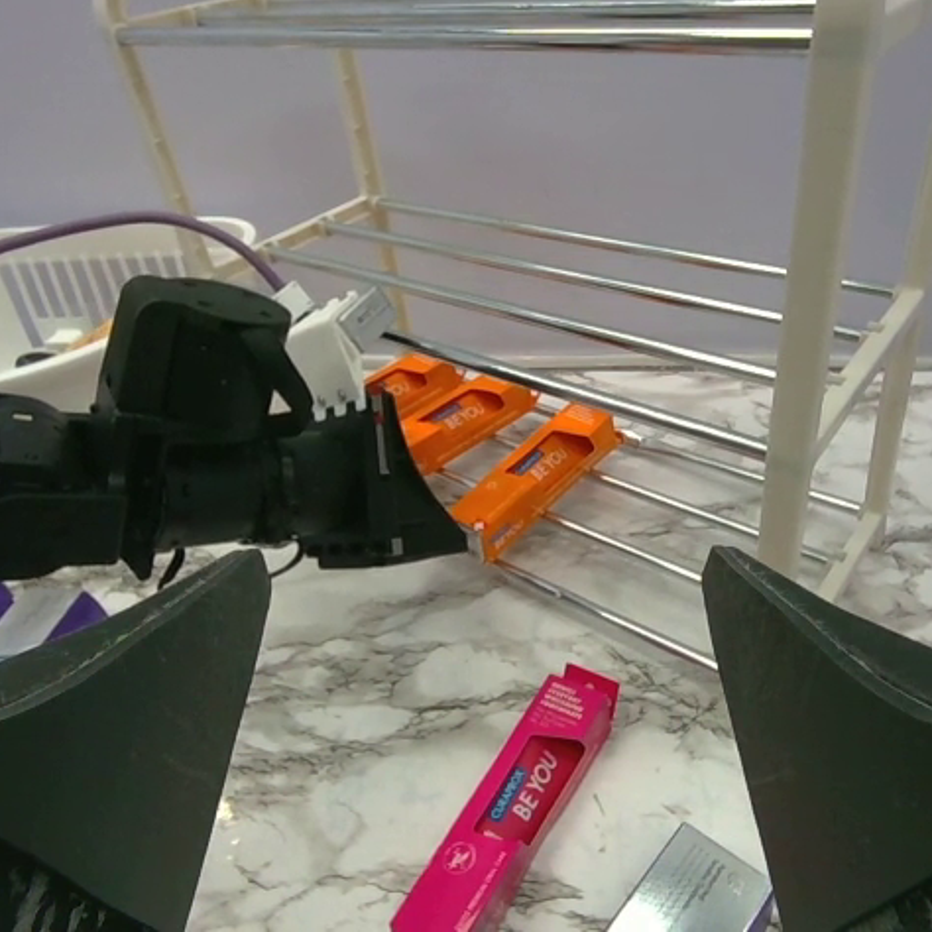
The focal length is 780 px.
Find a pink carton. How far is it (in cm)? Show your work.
Position in the image: (465, 887)
Edge pixels: (475, 788), (545, 832)
Size in the image = √((545 − 475)² + (832 − 788)²) = 83 px
Actual size ≈ 4.1 cm
Distance from the camera = focal length × actual size / size in the image = 780 × 4.1 / 83 = 38.5 cm
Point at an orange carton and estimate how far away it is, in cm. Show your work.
Position in the image: (535, 474)
Edge pixels: (513, 453), (558, 500)
Size in the image = √((558 − 513)² + (500 − 453)²) = 65 px
Actual size ≈ 4.7 cm
Distance from the camera = focal length × actual size / size in the image = 780 × 4.7 / 65 = 56.4 cm
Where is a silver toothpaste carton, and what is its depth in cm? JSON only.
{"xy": [697, 887], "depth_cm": 34.1}
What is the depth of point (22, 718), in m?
0.077
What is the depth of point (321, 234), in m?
0.632
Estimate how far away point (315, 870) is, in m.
0.404
